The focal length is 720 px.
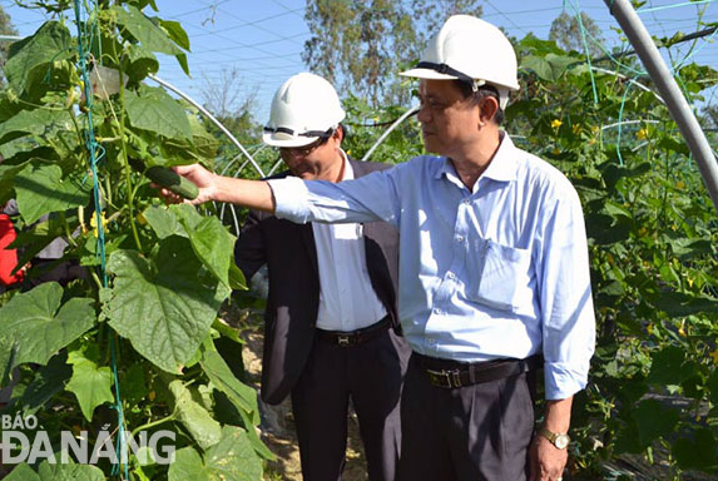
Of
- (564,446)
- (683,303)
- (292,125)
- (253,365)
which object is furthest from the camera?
(253,365)

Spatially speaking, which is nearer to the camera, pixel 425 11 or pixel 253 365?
pixel 253 365

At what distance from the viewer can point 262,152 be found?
8015 millimetres

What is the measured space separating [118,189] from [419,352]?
0.87m

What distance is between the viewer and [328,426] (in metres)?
2.50

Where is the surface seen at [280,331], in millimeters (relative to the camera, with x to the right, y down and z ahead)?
(-267, 307, 2456)

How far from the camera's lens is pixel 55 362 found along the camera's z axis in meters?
1.47

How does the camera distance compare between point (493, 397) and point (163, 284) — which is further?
point (493, 397)

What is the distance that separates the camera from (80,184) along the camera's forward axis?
4.70 ft

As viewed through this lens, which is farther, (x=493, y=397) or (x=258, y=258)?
(x=258, y=258)

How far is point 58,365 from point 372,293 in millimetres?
1190

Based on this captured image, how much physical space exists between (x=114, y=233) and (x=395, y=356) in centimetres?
124

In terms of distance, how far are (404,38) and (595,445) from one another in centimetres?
2647

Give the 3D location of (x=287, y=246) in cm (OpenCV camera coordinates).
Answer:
(-25, 2, 251)

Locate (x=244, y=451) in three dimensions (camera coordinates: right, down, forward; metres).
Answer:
(-0.24, 0.45, 1.56)

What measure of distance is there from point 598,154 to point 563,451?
1.53m

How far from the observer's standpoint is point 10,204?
3060 mm

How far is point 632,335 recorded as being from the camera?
9.47ft

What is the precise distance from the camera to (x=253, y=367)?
514 cm

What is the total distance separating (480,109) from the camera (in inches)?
70.0

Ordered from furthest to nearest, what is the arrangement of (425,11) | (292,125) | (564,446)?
(425,11)
(292,125)
(564,446)

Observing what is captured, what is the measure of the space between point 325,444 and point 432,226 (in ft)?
3.29

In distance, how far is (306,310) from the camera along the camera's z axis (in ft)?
8.06
